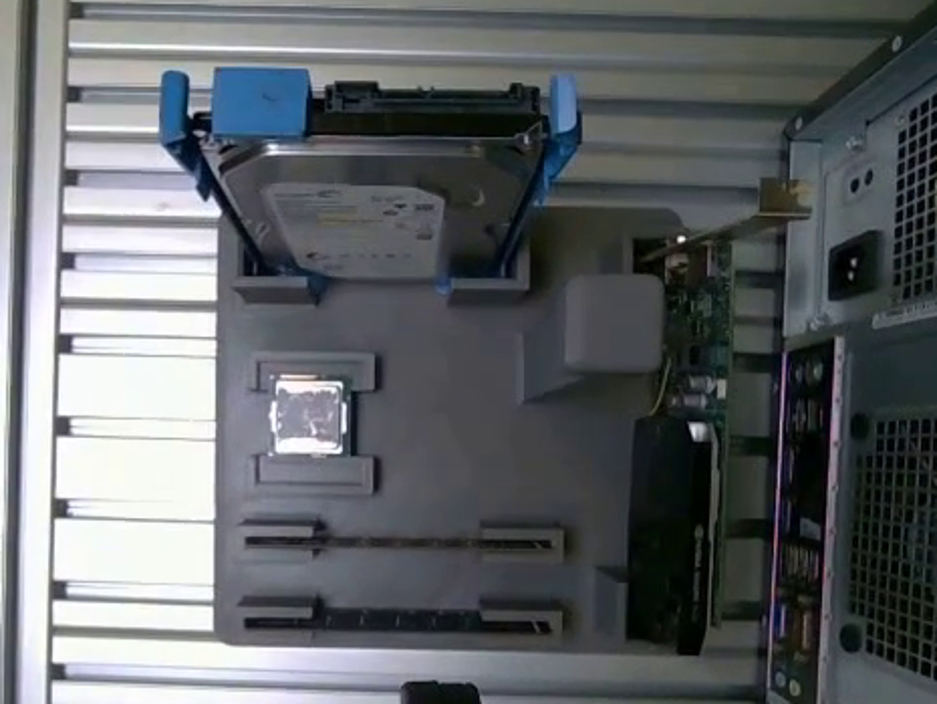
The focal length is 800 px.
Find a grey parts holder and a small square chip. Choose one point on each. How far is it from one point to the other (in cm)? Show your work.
Grey parts holder: at (424, 354), depth: about 37.0 cm
Small square chip: at (305, 414), depth: about 36.0 cm
Difference in the image plane: about 6.1 cm
Depth difference = 37.0 - 36.0 = 1.0 cm
Straight-line distance = sqrt(difference in the image plane^2 + depth difference^2) = sqrt(6.1^2 + 1.0^2) = 6.2 cm
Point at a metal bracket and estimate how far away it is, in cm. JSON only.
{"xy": [782, 200], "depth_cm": 25.0}
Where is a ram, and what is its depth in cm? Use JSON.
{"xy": [404, 541], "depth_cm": 37.0}
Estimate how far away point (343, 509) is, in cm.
37.1
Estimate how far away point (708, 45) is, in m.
0.37
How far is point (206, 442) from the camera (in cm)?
37.8
